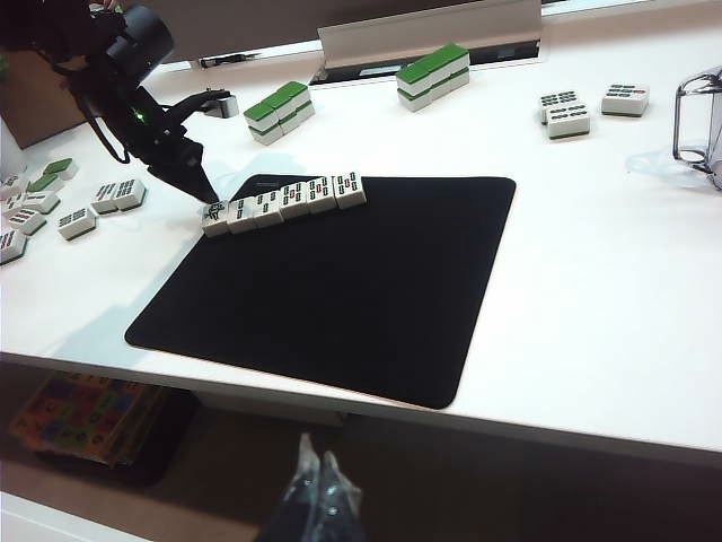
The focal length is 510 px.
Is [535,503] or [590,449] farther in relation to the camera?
[535,503]

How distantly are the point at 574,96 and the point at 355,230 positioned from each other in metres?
0.30

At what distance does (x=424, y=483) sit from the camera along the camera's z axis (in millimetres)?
1120

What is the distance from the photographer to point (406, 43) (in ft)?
2.85

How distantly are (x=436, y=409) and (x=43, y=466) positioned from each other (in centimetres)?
146.3

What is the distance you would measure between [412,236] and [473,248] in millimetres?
69

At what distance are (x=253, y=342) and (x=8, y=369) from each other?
5.517 feet

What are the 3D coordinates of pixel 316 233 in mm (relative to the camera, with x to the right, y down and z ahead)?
(-59, -42, 589)

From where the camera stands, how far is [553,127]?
1.920ft

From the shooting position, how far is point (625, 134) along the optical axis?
0.57m

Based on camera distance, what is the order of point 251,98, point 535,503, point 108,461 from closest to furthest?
1. point 251,98
2. point 535,503
3. point 108,461

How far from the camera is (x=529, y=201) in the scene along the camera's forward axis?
21.04 inches

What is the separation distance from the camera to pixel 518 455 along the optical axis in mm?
1112

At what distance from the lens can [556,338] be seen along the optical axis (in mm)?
415

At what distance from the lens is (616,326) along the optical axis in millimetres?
408

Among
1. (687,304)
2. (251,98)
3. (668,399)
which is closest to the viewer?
(668,399)

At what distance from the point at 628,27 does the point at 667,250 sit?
44.6cm

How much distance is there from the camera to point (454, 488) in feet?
3.60

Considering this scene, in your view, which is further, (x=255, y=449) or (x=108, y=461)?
(x=255, y=449)

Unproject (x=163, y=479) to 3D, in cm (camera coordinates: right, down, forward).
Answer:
(-51.5, 52.8, 129.8)

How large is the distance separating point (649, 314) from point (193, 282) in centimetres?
45.7

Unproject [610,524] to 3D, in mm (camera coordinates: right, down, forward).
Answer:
(461, 483, 976)

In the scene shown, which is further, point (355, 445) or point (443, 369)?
point (355, 445)
